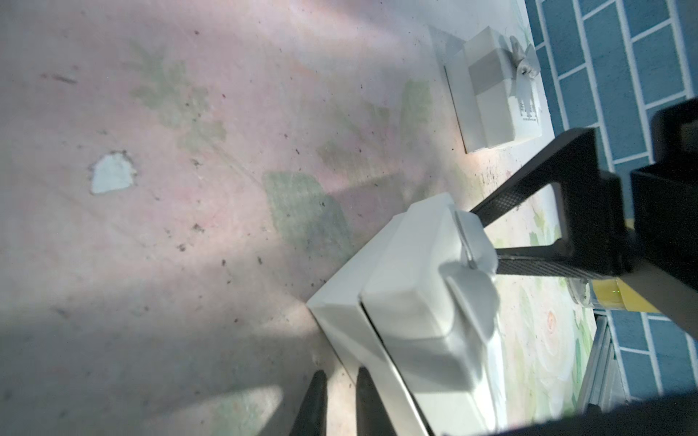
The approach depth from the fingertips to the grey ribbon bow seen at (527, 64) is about 14.8 centimeters.
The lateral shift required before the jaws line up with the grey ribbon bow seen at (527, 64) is 13.5 centimeters right.
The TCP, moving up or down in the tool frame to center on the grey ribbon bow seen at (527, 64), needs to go 11.1 centimeters up.
